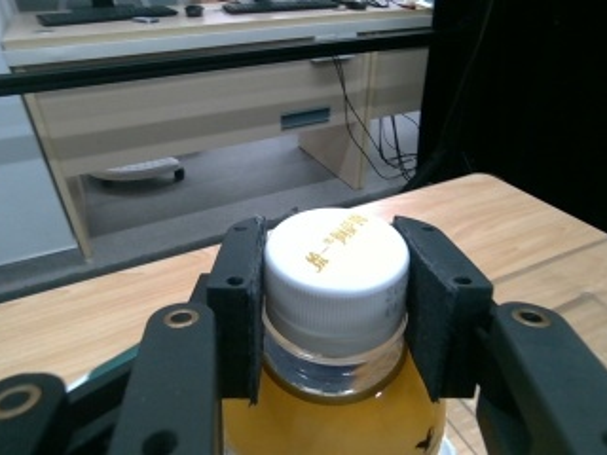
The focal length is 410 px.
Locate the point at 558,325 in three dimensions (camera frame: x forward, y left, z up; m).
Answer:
(0.068, -0.041, -0.016)

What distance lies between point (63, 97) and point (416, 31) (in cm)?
112.0

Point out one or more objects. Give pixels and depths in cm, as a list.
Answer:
- white cap (336, 270): 8.4 cm

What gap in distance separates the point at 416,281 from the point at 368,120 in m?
1.745

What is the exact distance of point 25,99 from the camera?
113.7 cm

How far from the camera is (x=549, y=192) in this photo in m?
1.483

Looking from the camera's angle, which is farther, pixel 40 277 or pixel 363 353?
pixel 40 277

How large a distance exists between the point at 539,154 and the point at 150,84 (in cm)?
134.6

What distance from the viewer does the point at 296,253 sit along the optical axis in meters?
0.088

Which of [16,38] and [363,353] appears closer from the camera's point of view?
[363,353]

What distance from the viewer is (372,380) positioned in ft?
0.288

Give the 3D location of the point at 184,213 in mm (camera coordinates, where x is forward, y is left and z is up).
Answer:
(1717, 501, 60)

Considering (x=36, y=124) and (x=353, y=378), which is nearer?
(x=353, y=378)

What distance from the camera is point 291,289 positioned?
0.270 ft

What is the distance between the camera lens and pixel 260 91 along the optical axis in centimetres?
147.0

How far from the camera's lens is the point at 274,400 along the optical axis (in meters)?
0.090

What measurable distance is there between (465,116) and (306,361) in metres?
1.592

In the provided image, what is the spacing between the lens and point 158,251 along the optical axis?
150.1cm
